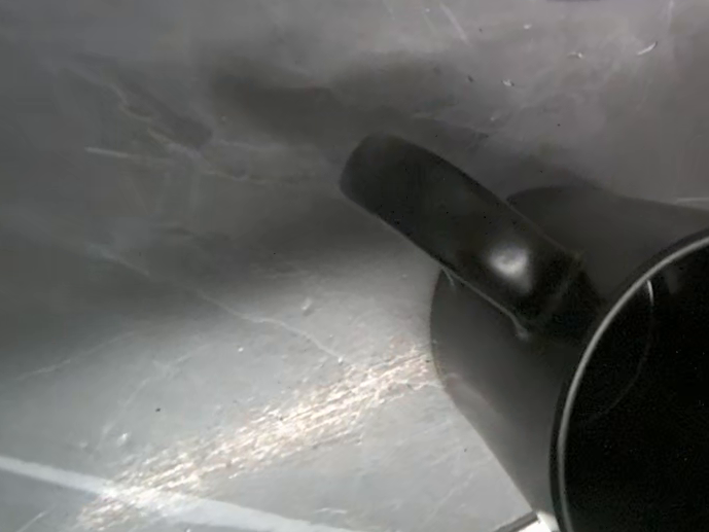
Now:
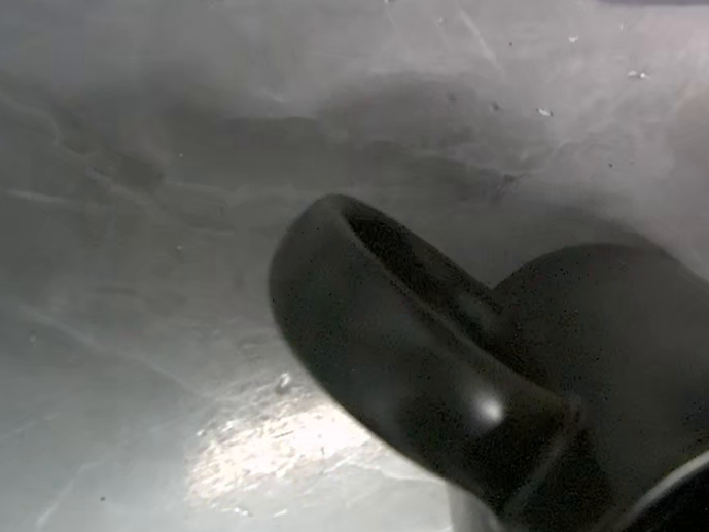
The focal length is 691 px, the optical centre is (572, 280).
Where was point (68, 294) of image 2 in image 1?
[130, 234]
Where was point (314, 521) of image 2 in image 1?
[333, 422]
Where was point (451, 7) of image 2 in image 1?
[434, 1]
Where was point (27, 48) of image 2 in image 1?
[99, 31]
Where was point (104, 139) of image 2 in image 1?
[162, 105]
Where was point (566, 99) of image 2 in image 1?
[523, 72]
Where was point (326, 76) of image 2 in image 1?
[339, 54]
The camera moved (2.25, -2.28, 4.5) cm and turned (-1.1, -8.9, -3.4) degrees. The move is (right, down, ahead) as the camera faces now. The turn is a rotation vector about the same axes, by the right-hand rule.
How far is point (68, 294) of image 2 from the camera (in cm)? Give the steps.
Same point in image 1: (130, 234)
Lens distortion: small
Without the rotation = (130, 234) rotated by (1.1, 8.9, 3.4) degrees = (271, 204)
Parallax in x = 271 - 68 = 203 px
Pixels from centre = 271 - 572 = -301 px
Depth = (focal length · move right - pixels from centre · move ahead) / parallax = (691 · 2.25 - (-301) · 4.5) / 203 = (1554.75 - (-1354.5)) / 203 = 2909.25 / 203 = 14.3 cm
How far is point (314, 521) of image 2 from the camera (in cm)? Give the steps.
Same point in image 1: (333, 422)
Lens distortion: small, but non-square pixels can throw off triangulation
Depth ≈ 16.7 cm
